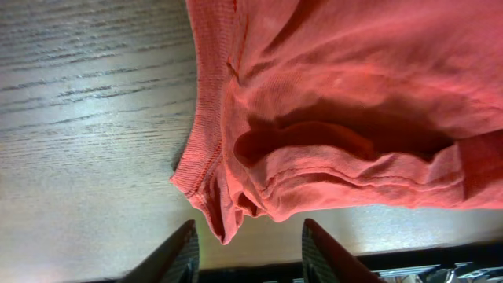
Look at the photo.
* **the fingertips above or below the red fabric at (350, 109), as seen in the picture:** below
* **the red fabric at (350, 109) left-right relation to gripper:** right
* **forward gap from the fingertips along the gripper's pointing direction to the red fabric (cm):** 3
